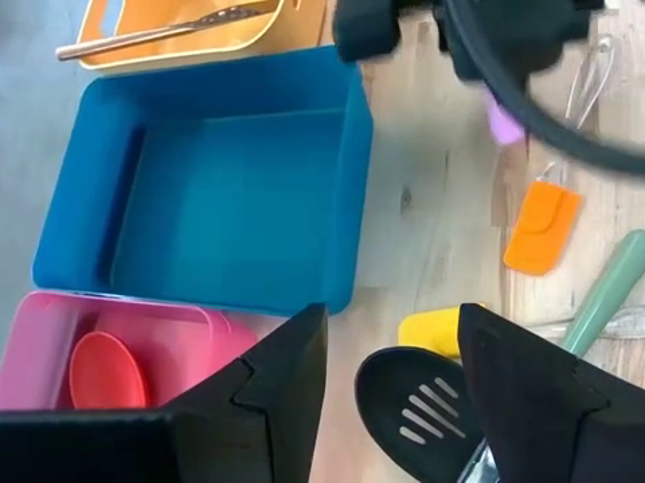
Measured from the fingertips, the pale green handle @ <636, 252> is 21.1 centimetres away.
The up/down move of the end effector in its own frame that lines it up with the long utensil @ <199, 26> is 10.7 centimetres up.
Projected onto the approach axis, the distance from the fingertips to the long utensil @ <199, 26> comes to 32.2 centimetres.
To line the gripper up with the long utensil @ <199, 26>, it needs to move 14.6 centimetres left.
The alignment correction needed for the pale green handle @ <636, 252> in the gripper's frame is 15.4 centimetres right and 3.5 centimetres down.
